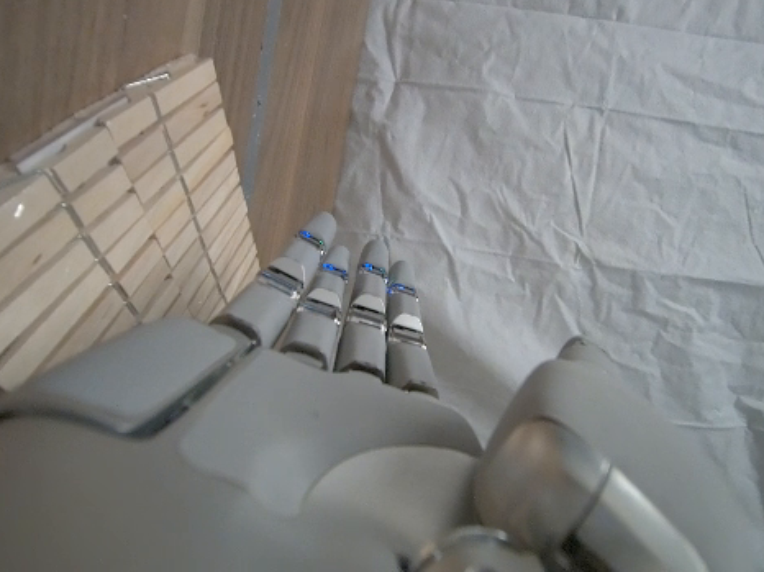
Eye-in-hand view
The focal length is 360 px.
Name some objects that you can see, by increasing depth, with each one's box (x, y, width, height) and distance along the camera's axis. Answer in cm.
1. light wooden block: [44, 128, 74, 64], 12.6 cm
2. light wooden block: [69, 164, 62, 62], 13.1 cm
3. light wooden block: [98, 97, 59, 49], 14.1 cm
4. light wooden block: [43, 287, 82, 83], 14.8 cm
5. light wooden block: [118, 123, 51, 59], 14.9 cm
6. light wooden block: [133, 156, 44, 46], 16.4 cm
7. light wooden block: [152, 59, 64, 57], 16.5 cm
8. light wooden block: [118, 238, 46, 57], 16.6 cm
9. light wooden block: [144, 180, 41, 49], 16.6 cm
10. light wooden block: [130, 259, 42, 54], 16.9 cm
11. light wooden block: [164, 84, 57, 59], 17.8 cm
12. light wooden block: [174, 108, 56, 61], 18.1 cm
13. light wooden block: [164, 221, 34, 46], 19.0 cm
14. light wooden block: [182, 131, 51, 61], 20.2 cm
15. light wooden block: [190, 151, 49, 59], 21.0 cm

